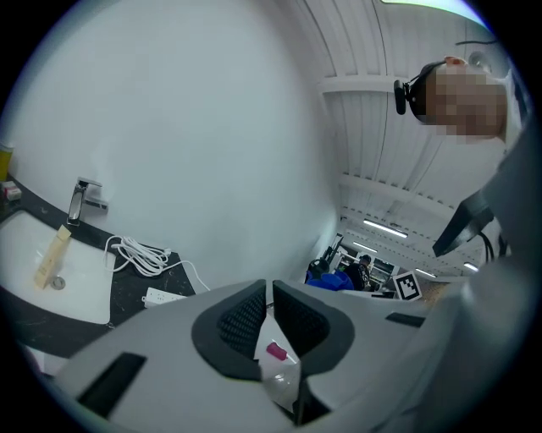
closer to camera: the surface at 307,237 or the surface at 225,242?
The surface at 225,242 sits closer.

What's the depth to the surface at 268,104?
It's roughly 0.9 m from the lens.

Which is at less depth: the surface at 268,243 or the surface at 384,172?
The surface at 268,243, by the look of it.

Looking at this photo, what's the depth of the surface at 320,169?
I'd estimate 2.2 m.

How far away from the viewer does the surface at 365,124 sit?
Somewhere near 1.7 m.

